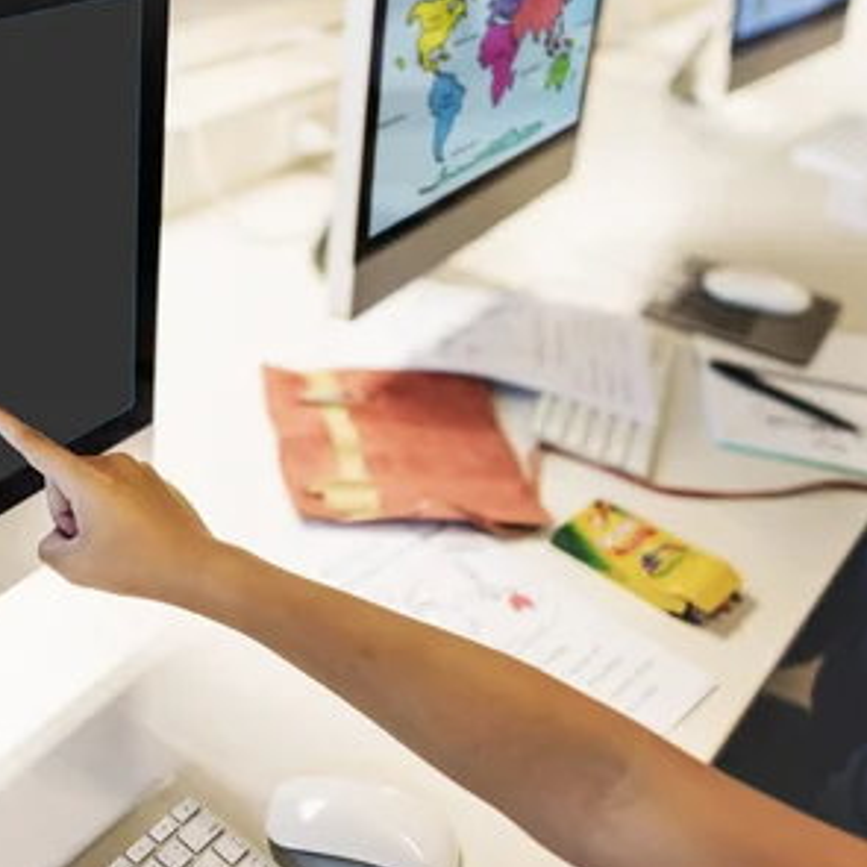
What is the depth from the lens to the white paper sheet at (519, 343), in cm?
136.9
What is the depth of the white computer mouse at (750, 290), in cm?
152.1
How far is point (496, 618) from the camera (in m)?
1.010
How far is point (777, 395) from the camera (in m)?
1.344
